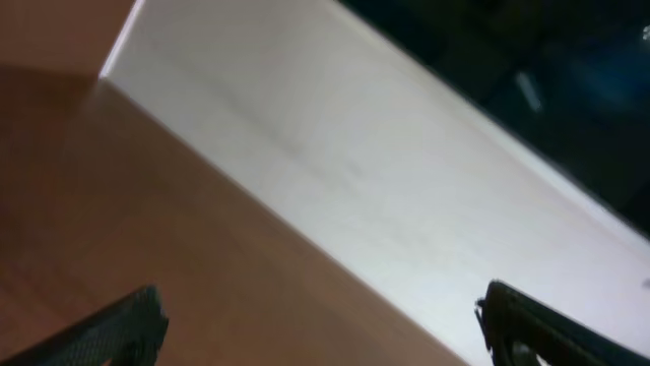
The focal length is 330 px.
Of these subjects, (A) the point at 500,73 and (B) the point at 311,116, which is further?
(A) the point at 500,73

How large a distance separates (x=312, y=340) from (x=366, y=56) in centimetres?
45.9

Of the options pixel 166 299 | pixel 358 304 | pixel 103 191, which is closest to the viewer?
pixel 166 299

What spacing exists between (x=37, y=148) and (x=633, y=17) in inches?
97.21

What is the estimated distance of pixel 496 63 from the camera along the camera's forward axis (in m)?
1.843

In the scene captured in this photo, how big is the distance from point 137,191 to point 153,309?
0.404 m

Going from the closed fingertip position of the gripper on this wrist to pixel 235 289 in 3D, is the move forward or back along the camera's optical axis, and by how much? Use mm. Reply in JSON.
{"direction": "forward", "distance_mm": 312}

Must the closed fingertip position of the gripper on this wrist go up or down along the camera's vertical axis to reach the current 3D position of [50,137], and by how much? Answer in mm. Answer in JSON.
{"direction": "up", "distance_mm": 92}

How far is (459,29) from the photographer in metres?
1.847

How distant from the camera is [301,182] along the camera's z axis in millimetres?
635

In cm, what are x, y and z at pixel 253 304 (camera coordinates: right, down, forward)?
(-9.0, 14.8, 40.5)

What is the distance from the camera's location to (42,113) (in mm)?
441

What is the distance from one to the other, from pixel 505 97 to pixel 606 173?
0.713 meters

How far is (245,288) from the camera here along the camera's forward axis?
420mm

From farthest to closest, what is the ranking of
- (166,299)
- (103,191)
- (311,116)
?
(311,116) > (103,191) > (166,299)

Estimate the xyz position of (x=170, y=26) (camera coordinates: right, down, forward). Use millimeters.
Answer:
(-292, -293, 610)

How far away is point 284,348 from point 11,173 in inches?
13.56

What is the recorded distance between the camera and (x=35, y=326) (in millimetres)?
242

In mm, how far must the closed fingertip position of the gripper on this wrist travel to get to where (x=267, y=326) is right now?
332

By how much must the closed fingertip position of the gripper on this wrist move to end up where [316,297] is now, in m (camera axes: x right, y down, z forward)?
(-0.015, 0.139, 0.408)

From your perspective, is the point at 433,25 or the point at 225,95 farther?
the point at 433,25

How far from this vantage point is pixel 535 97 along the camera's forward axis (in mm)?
1836

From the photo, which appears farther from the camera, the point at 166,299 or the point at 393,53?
the point at 393,53

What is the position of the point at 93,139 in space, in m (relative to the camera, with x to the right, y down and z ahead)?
(-0.334, -0.064, 0.468)

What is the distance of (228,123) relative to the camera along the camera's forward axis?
0.631 m

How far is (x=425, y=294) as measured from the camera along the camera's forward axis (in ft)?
2.121

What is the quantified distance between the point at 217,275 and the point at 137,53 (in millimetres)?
483
